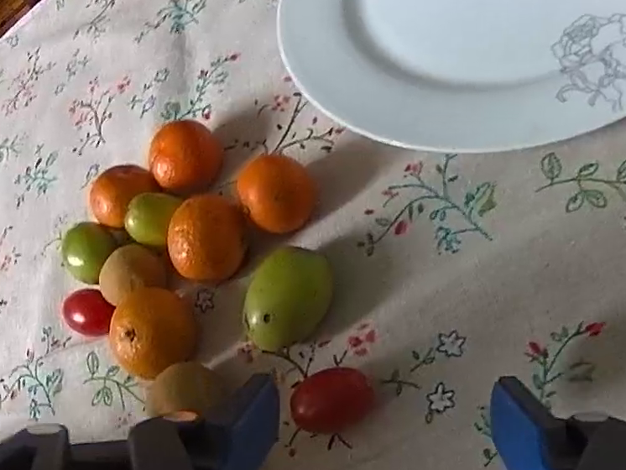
Q1. Estimate the red oval tomato near [331, 399]'s real width, not how big it looks in the image. In cm, please.
A1. 1.9 centimeters.

Q2. ok so the green pear-shaped fruit near [289, 293] and the red cherry tomato near [85, 308], which one is further away from the camera in this shot
Options: the red cherry tomato | the green pear-shaped fruit
A2. the red cherry tomato

Q3. Planning a pinch grasp on the green pear-shaped fruit near [289, 293]: how wide is it?
Options: 4.1 centimeters | 2.7 centimeters
A3. 2.7 centimeters

Q4. If you stretched a string from the red cherry tomato near [85, 308] straight to the green pear-shaped fruit near [289, 293], how long would it be?
Options: 10.6 centimeters | 5.1 centimeters
A4. 10.6 centimeters

